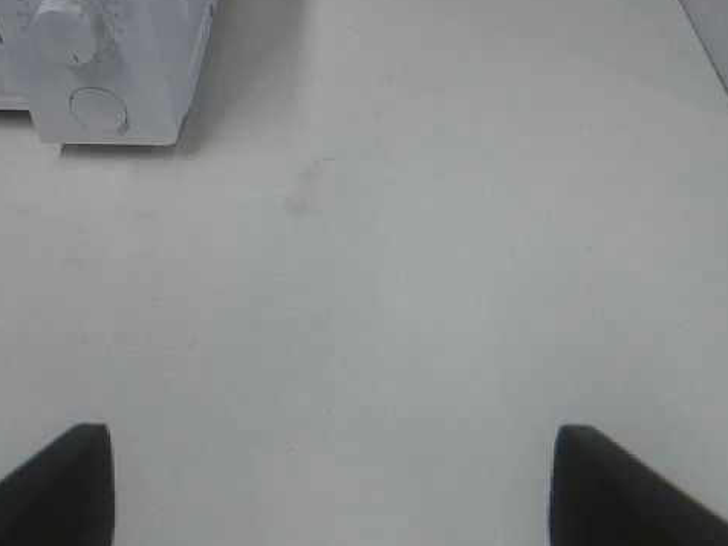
From the camera, how far is pixel (496, 130)? Report lengths in cm.
55.4
In this picture, how far from the camera is pixel (640, 149)? Report lengths in cm.
54.2
Do you think pixel (84, 80) or pixel (403, 490) is closer to the camera?
pixel (403, 490)
Distance of pixel (143, 167) from the lens? Report lengths in cm.
52.1
